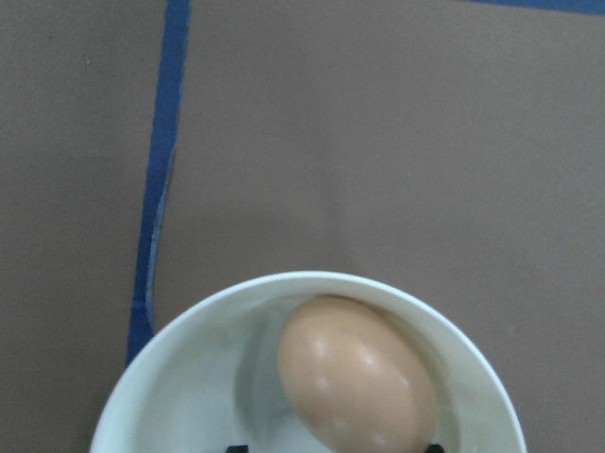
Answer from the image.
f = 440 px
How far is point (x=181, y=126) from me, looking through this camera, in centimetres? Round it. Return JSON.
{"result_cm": 17}
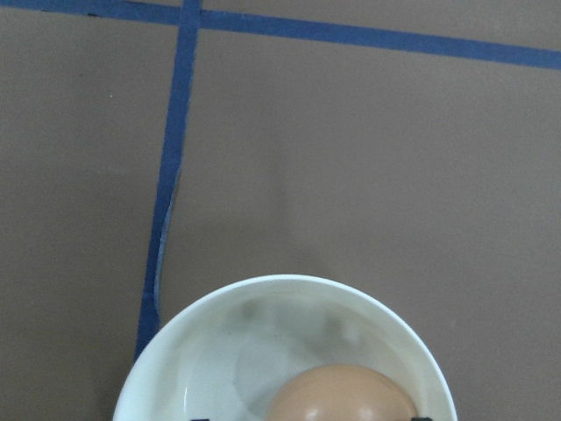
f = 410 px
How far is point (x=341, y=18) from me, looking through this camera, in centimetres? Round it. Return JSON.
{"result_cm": 21}
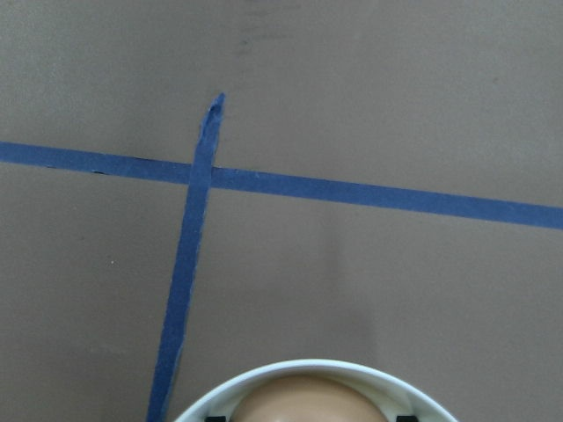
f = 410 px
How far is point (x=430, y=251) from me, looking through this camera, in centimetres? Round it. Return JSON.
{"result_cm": 18}
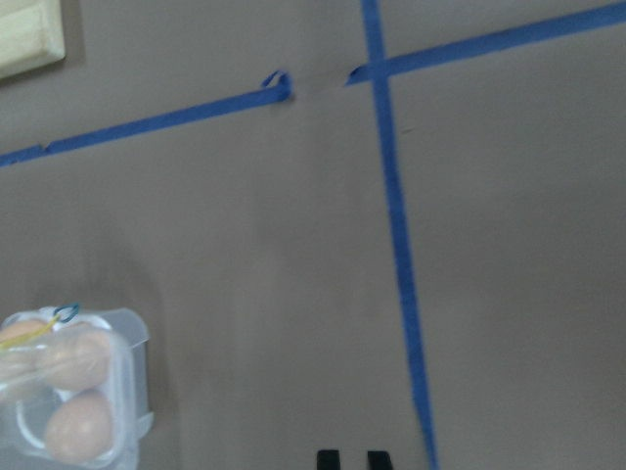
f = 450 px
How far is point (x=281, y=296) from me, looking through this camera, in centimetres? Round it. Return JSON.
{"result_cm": 29}
